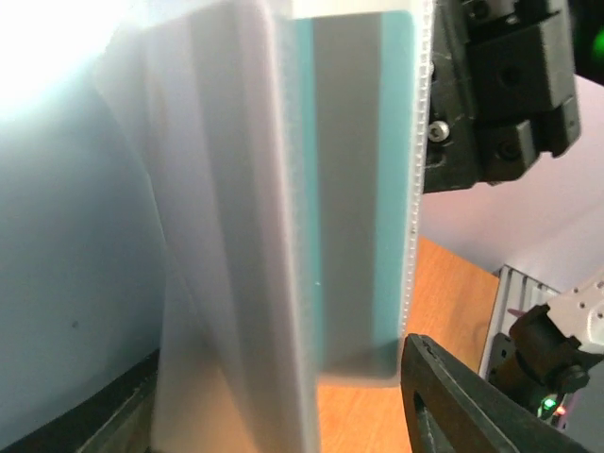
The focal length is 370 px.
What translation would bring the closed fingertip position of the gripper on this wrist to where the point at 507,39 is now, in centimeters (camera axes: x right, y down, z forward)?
(6.4, -9.2, 1.9)

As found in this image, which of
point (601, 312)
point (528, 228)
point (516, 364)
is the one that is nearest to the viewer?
point (601, 312)

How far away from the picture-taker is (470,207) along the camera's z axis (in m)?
0.739

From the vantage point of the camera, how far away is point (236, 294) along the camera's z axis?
0.241ft

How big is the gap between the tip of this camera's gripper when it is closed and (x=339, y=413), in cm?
40.0

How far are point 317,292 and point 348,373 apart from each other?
26mm

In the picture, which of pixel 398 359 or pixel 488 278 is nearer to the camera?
pixel 398 359

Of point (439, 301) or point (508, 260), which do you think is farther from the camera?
point (508, 260)

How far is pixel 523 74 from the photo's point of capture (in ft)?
0.381

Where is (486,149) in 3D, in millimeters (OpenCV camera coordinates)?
(66, -26, 129)

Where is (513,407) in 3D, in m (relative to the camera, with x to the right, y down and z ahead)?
(0.036, 0.031, 0.061)

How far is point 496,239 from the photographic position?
745 millimetres

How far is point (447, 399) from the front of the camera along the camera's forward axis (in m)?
0.072

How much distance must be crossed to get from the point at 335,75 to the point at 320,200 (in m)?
0.026

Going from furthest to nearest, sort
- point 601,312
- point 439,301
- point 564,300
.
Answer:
point 439,301, point 564,300, point 601,312

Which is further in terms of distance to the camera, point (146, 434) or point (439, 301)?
point (439, 301)

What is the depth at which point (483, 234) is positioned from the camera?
0.752 m

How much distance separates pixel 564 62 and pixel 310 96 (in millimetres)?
95

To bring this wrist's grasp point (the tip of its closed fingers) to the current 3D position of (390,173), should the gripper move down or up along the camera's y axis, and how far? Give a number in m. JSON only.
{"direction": "up", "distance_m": 0.045}

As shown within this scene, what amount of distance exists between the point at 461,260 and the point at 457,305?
138 mm

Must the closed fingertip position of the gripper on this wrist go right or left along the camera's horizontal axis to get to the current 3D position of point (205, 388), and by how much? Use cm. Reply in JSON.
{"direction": "left", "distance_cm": 2.2}

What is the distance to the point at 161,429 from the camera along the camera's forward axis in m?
0.080

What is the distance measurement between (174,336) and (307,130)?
0.054m

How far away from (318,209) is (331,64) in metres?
0.030

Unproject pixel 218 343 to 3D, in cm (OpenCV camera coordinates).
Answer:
(-1.8, 2.6, 8.0)

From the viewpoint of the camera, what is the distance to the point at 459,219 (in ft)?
2.493

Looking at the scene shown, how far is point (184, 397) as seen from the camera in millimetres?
80
